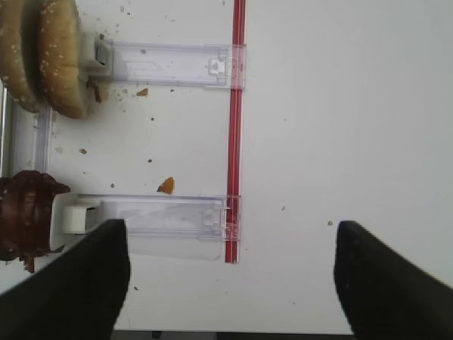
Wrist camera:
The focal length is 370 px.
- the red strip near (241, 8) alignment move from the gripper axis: 1.0cm to the right, 6.7cm up
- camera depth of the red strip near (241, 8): 32.9cm
